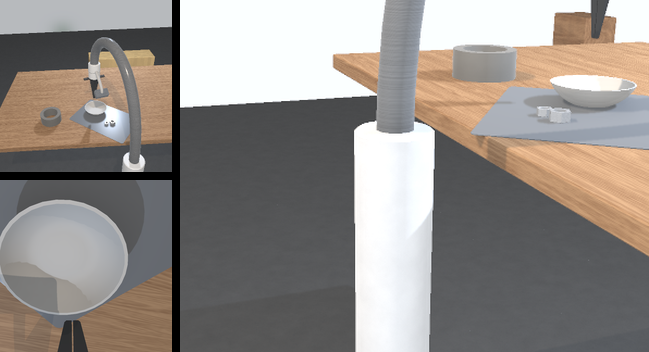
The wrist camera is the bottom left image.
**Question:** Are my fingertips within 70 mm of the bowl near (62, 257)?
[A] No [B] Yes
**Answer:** A

